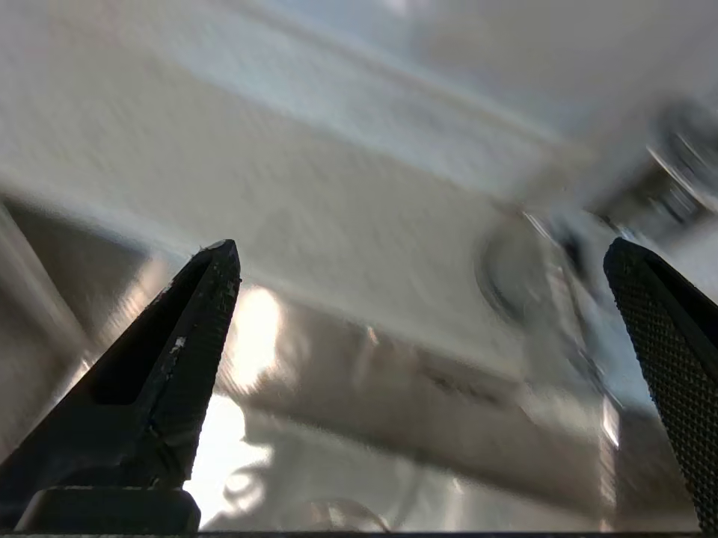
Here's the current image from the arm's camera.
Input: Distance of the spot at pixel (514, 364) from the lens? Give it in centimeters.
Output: The camera is 26.6 centimeters from the spot at pixel (514, 364).
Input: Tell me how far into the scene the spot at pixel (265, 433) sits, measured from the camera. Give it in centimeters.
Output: 40.3 centimeters.
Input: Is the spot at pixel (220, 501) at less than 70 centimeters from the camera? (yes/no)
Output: yes
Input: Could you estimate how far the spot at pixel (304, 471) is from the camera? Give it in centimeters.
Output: Somewhere near 39.7 centimeters.
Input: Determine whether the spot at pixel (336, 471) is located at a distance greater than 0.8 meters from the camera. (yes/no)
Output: no
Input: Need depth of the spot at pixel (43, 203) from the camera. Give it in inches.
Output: I'd say 9.0 inches.
